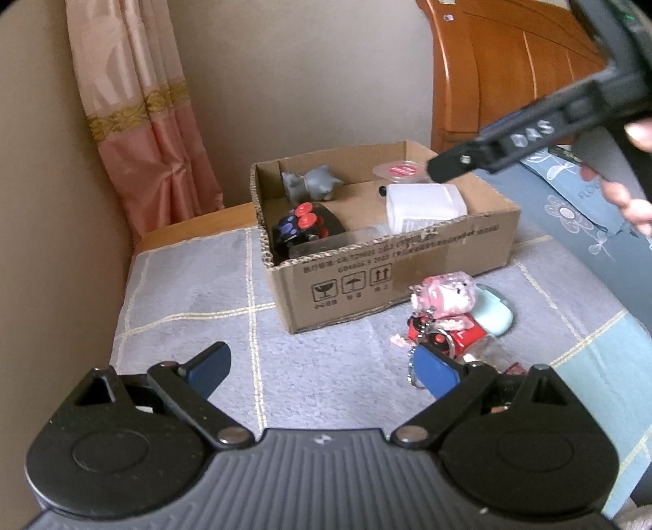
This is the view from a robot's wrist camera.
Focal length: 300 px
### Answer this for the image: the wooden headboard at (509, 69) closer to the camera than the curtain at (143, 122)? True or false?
False.

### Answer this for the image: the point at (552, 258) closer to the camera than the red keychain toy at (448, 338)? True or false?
False.

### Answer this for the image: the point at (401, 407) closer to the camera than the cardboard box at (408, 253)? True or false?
True.

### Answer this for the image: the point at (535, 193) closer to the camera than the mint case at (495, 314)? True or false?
False.

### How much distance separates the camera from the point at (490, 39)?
Approximately 60.4cm.

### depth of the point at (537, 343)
Approximately 22.6cm.

